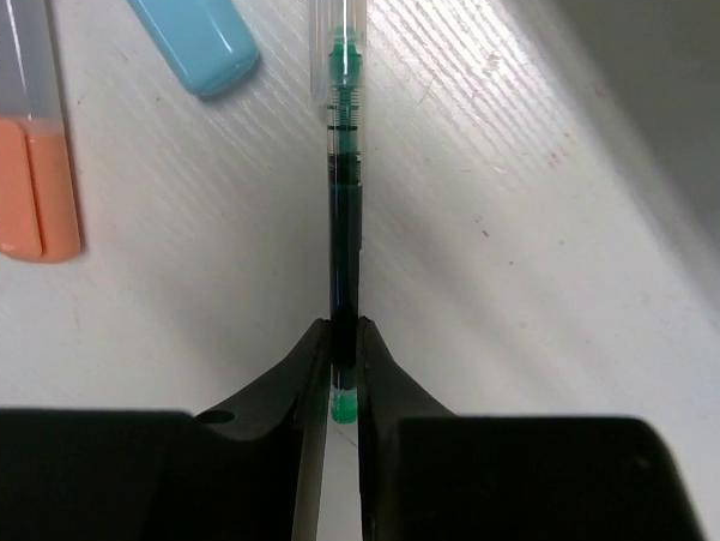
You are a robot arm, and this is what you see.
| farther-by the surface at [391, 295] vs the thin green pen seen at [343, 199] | 2.6 centimetres |
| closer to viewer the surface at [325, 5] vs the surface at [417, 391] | The surface at [417, 391] |
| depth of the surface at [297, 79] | 14.0 centimetres |
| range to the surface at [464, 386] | 17.5 centimetres |
